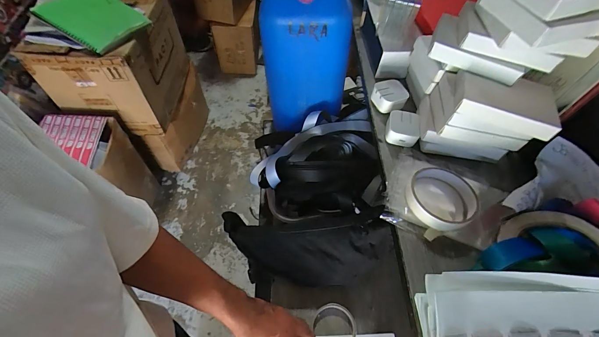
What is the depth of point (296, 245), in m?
0.507
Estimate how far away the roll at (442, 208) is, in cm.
36.0
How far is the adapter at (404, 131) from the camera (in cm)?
42.3
